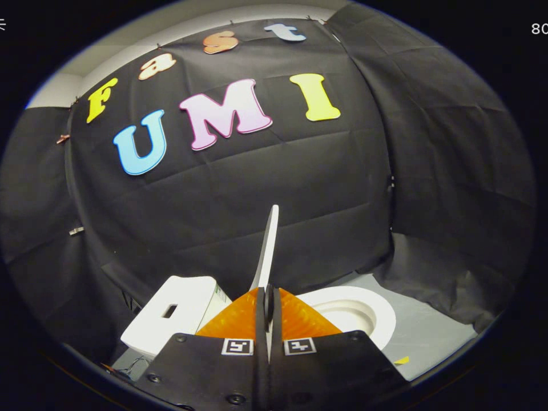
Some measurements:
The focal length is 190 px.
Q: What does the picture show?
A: A gripper with orange fingers holds a long white object near a white box-like item and a round white item, in front of a black cloth with colorful letters.
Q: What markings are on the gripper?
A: Black and white square markers
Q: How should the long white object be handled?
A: Keep a steady grip on it and move slowly so its free end doesn't hit anything.
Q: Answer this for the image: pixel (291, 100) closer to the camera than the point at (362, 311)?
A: no
